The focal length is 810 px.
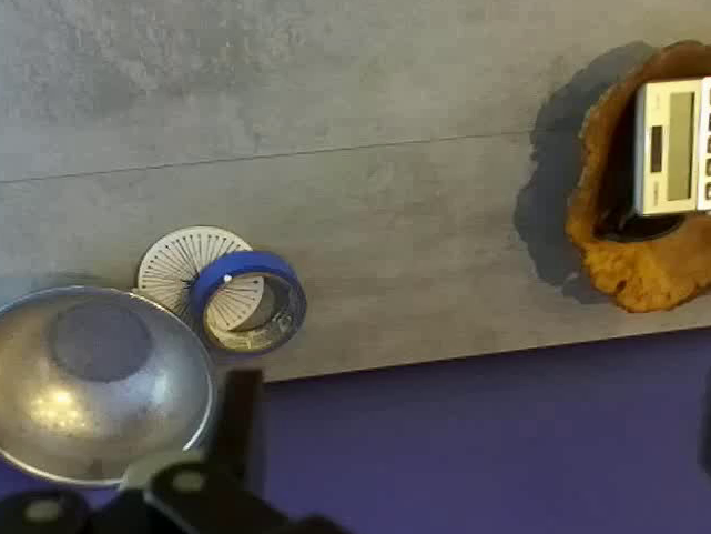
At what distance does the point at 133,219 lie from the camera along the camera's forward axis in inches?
25.51

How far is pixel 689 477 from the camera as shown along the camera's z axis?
0.665 metres

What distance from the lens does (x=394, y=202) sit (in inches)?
26.83

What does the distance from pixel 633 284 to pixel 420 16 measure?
11.53 inches

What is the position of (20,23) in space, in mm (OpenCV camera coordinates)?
(-230, -166, 559)

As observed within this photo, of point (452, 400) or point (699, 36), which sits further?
point (452, 400)

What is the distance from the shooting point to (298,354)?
0.744m

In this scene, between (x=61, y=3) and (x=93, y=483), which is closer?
(x=61, y=3)

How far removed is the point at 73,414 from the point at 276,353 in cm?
18.5

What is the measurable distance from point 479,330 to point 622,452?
0.545ft

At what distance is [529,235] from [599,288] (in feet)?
0.245

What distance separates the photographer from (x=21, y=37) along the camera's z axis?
1.849ft

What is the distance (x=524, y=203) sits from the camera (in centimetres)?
70.5

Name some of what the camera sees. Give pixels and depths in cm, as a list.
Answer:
- white slotted disc (176,258): 66.8 cm
- silver bowl (12,383): 65.4 cm

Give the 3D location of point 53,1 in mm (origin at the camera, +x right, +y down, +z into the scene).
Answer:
(-205, -180, 556)

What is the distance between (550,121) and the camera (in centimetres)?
66.9

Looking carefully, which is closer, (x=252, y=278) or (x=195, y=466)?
(x=195, y=466)

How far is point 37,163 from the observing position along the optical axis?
0.611 meters
